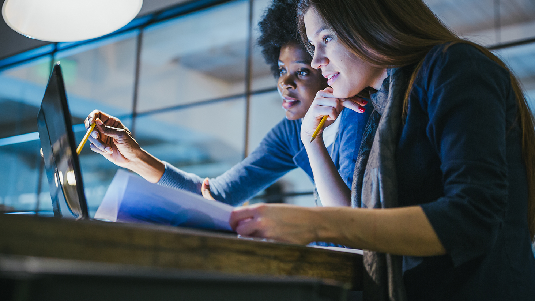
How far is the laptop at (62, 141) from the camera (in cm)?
90.4
